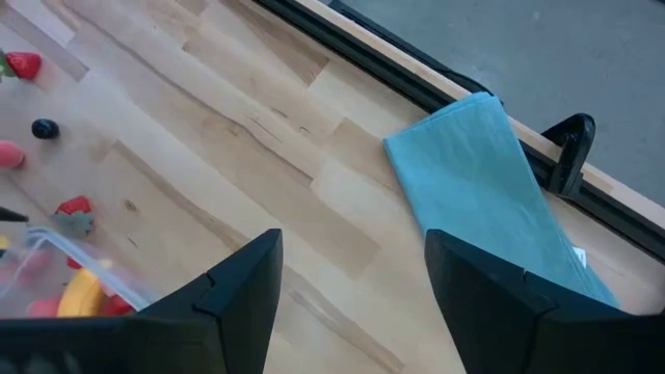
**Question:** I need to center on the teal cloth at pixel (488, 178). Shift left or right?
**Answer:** Right

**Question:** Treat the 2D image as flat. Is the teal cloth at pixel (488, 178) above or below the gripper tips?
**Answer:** Above

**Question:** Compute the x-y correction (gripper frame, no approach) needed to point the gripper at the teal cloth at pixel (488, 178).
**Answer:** Right by 14.3cm, down by 5.3cm

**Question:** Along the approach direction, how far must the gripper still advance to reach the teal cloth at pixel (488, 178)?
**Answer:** 21.3cm

